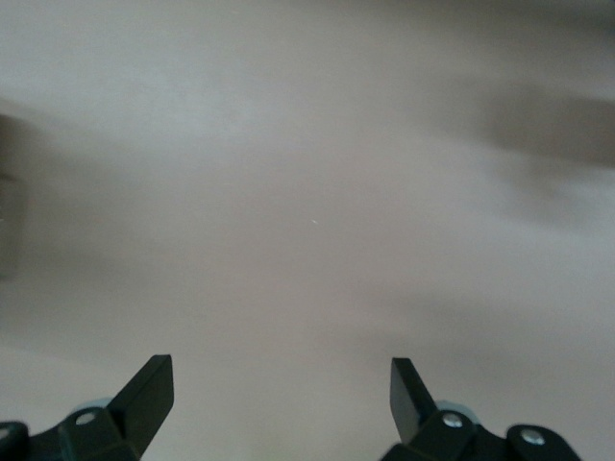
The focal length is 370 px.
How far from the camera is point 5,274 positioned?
0.623 meters

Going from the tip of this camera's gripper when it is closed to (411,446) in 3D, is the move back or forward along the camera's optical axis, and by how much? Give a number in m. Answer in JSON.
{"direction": "back", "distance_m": 0.069}

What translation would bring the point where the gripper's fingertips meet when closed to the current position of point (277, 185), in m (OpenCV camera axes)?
(-0.040, -0.132, 0.420)

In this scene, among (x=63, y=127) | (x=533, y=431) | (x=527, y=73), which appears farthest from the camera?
(x=63, y=127)

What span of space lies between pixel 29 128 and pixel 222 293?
1.334 ft

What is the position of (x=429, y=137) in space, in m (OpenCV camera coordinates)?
(0.181, -0.143, 0.564)

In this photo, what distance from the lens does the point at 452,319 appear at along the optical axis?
598mm

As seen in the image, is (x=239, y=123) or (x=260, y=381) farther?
(x=260, y=381)

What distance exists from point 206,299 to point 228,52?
0.390m

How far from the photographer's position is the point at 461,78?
0.551 m

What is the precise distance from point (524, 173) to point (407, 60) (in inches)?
9.71

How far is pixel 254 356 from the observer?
0.622 metres

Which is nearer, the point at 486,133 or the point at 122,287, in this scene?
the point at 486,133

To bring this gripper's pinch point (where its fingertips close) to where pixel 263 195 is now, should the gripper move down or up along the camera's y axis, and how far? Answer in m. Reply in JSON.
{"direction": "up", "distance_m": 0.117}

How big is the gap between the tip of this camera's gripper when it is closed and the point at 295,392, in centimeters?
50.9

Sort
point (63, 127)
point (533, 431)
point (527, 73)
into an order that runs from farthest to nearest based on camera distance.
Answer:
point (63, 127) > point (527, 73) > point (533, 431)

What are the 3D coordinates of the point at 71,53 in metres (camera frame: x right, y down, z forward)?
(-0.370, -0.278, 0.572)

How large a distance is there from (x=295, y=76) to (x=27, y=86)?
42.4 centimetres

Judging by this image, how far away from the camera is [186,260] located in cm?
60.5

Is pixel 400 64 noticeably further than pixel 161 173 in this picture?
No

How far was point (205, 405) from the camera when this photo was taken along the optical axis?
0.637 metres

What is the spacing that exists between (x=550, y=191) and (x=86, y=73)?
2.428 feet

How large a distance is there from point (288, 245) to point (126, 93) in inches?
13.67

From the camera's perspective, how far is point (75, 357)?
2.089ft

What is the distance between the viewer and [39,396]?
64.9 cm

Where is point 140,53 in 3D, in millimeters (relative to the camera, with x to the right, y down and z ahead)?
(-260, -275, 567)

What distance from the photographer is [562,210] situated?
1.865 feet
